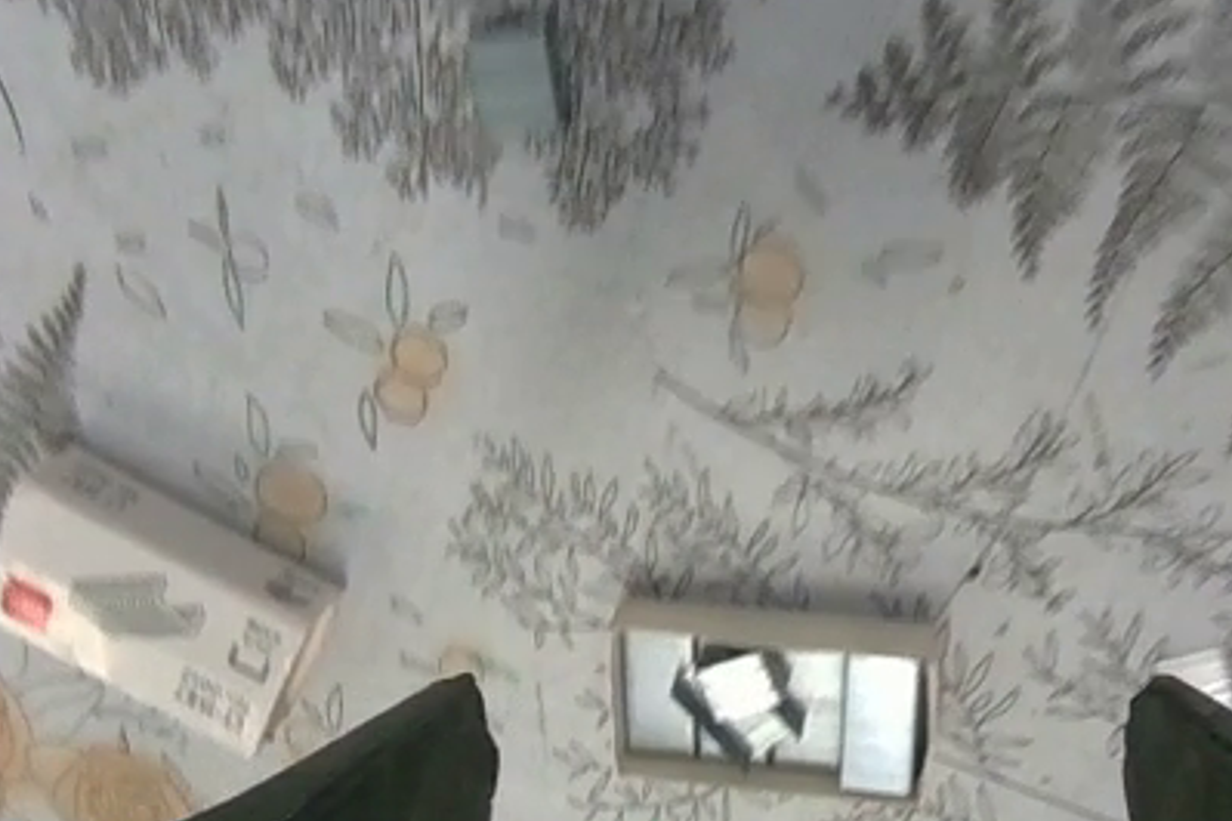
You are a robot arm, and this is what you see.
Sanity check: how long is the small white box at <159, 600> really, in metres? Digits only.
0.056
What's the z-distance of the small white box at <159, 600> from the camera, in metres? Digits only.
0.227
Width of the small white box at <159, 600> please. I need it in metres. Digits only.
0.034
